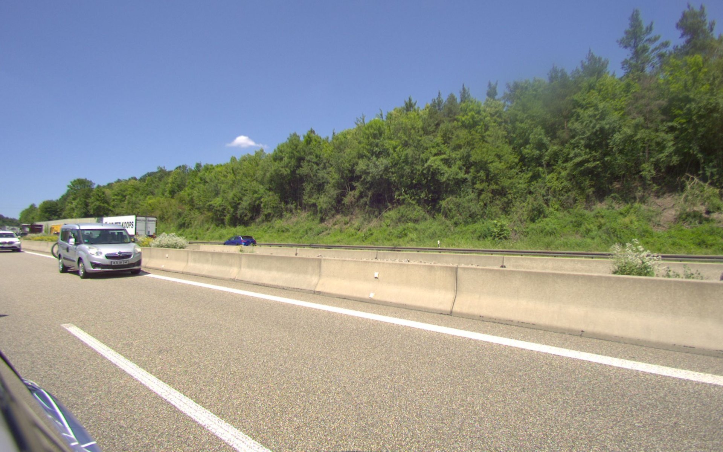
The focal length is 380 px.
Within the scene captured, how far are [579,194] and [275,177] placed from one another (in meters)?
40.5

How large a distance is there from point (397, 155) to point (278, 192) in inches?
953

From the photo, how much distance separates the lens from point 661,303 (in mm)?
4691

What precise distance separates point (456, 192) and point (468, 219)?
3.09m

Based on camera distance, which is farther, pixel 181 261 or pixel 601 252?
pixel 601 252

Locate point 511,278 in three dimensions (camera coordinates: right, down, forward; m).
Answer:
(2.47, 0.83, 5.94)

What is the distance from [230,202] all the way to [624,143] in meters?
52.9

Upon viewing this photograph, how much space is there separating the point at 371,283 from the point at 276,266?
3.26 metres

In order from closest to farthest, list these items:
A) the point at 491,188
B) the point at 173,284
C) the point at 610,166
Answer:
the point at 173,284
the point at 610,166
the point at 491,188

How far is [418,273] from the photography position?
704 centimetres

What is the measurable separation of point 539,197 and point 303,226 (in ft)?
99.5

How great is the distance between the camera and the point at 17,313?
23.1ft

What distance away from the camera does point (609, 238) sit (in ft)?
86.5

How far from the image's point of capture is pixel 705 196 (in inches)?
949

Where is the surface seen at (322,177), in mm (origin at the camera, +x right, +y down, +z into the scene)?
(-4602, -6295, 51234)

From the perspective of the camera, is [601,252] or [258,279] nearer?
[258,279]

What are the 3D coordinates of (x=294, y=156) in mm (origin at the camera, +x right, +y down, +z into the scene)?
(-8882, -9558, 54463)

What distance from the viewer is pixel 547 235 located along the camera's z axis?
29587mm

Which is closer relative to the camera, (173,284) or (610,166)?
(173,284)

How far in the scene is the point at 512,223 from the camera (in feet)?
108

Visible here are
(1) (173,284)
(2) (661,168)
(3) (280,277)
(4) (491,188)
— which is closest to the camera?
(3) (280,277)

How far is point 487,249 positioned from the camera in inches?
1174

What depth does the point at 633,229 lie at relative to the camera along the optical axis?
2560 cm
